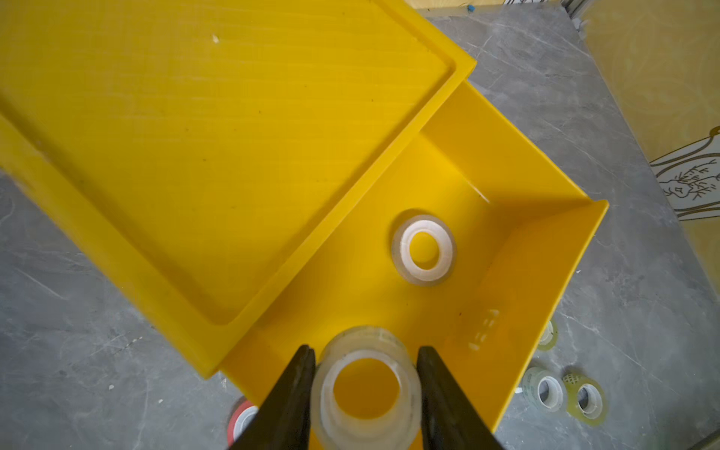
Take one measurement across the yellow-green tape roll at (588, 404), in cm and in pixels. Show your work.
Real size ≈ 4.8 cm
Edge pixels: (567, 401), (604, 396)
Size in the image = √((604 − 567)² + (401 − 396)²) = 37 px
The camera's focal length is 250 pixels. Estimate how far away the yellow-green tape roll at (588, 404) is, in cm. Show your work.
Depth = focal length × real size ÷ size in the image = 250 × 4.8 ÷ 37 = 32.4 cm
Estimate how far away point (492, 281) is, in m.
0.17
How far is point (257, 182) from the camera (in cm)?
10.8
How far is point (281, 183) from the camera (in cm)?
11.0
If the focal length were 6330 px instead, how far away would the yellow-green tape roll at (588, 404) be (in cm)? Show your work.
Depth = focal length × real size ÷ size in the image = 6330 × 4.8 ÷ 37 = 821.2 cm
